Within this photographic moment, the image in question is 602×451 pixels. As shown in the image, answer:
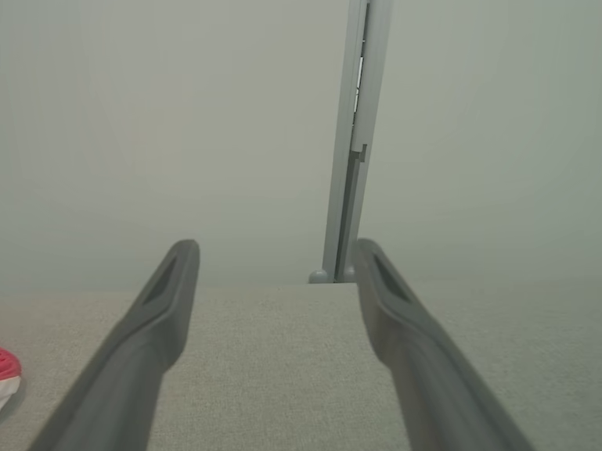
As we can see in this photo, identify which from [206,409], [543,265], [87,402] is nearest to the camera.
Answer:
[87,402]

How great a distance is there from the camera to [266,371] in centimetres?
32.0

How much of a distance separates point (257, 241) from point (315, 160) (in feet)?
0.626

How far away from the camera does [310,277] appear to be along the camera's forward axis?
797mm

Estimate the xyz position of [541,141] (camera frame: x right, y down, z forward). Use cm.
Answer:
(48.7, -17.1, 78.7)

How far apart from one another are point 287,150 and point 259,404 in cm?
48.9

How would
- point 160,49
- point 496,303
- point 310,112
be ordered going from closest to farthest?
point 496,303, point 160,49, point 310,112

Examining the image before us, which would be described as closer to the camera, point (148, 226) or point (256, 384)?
point (256, 384)

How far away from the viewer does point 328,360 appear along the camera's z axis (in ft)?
1.115

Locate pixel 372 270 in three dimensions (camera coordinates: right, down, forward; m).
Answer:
(0.017, 0.011, 0.092)

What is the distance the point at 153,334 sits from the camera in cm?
7.7

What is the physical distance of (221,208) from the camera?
2.310 feet

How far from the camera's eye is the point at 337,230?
0.776 metres

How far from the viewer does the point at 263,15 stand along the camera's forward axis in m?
0.607

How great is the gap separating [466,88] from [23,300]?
2.524 ft

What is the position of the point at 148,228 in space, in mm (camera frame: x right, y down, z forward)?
(-279, 6, 689)

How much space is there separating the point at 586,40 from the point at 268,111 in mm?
623

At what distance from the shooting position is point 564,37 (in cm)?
71.8

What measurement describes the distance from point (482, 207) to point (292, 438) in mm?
702

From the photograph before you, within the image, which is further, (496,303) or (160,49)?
(160,49)

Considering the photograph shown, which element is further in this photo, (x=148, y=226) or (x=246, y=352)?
(x=148, y=226)

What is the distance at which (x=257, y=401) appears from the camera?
0.290 metres

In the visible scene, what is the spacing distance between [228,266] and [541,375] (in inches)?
21.27
